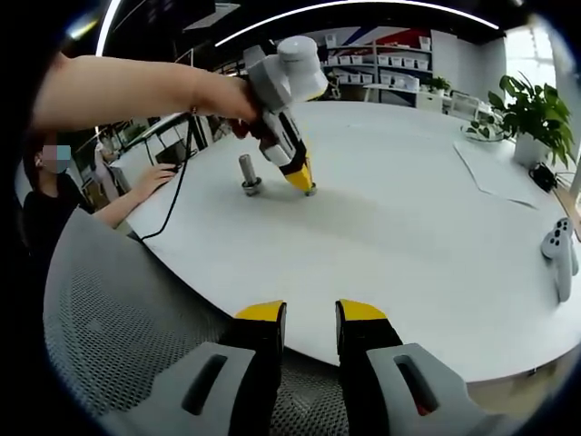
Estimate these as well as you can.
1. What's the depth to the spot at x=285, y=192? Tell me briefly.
About 314 millimeters.
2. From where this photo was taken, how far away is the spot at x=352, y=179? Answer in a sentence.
It's roughly 315 millimeters from the lens.
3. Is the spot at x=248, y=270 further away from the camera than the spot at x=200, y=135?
no
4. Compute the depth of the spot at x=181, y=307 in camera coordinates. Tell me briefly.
177 millimeters from the camera.
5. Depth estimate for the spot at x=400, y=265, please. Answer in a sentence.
The depth is 180 millimeters.
